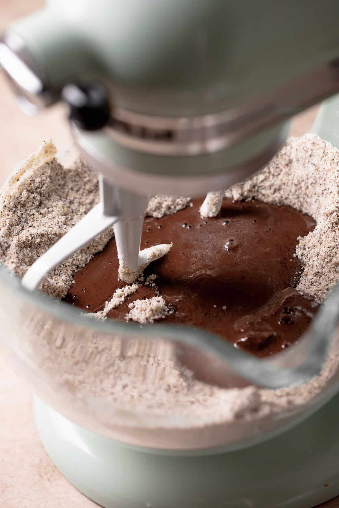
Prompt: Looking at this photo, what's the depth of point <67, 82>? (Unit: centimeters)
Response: The estimated depth of point <67, 82> from the camera is 48.3 cm.

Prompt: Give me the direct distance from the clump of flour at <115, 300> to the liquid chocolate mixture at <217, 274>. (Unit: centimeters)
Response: The estimated distance from the liquid chocolate mixture at <217, 274> to the clump of flour at <115, 300> is 8.2 cm.

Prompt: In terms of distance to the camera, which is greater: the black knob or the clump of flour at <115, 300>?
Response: Checking the black knob against the clump of flour at <115, 300>, the farther from the camera turns out to be the clump of flour.

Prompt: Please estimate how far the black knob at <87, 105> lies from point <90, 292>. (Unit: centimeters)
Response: From the black knob at <87, 105> to point <90, 292> it is 26.2 cm.

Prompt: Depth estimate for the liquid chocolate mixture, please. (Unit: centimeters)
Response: The distance between the lens and the liquid chocolate mixture is 71.5 cm.

